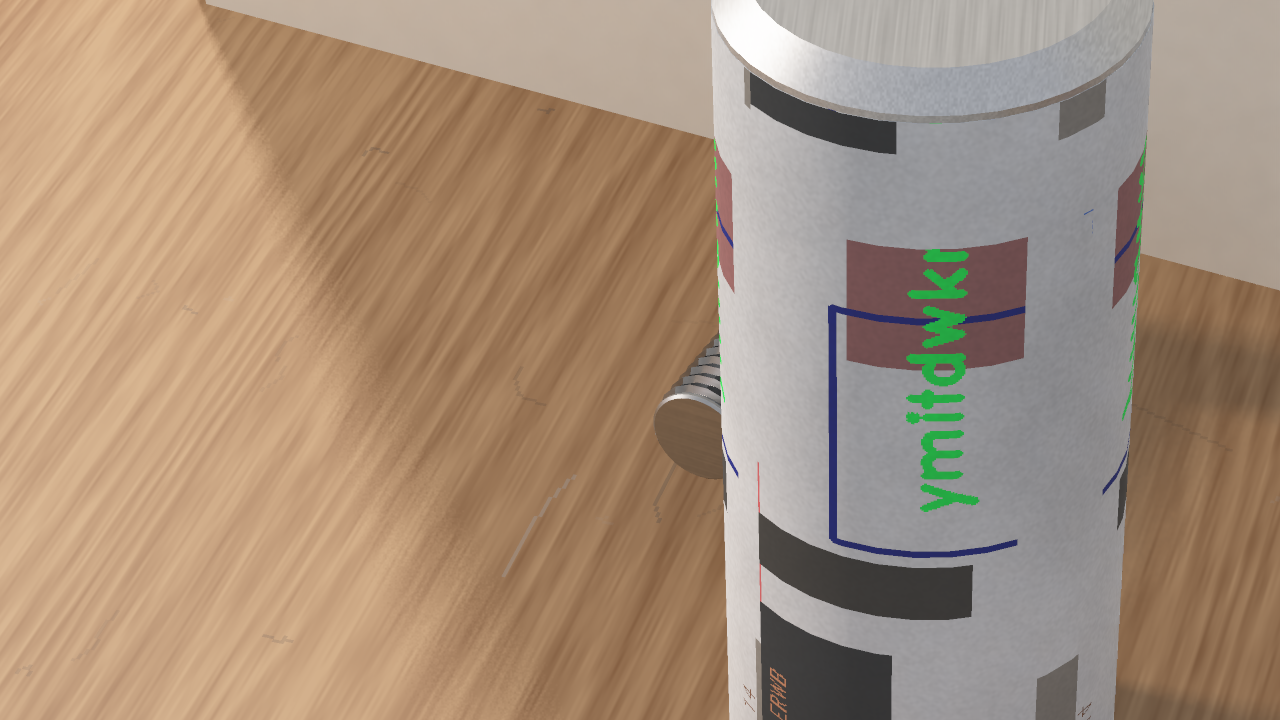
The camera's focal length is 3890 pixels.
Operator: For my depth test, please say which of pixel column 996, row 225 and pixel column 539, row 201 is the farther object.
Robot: pixel column 539, row 201
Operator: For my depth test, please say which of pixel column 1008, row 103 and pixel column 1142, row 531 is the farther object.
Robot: pixel column 1142, row 531
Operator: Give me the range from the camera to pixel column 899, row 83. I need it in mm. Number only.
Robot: 447
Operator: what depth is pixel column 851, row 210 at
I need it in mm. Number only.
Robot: 457
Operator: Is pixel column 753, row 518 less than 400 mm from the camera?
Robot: No.
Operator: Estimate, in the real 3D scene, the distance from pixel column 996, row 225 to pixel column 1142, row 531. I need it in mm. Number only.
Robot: 141
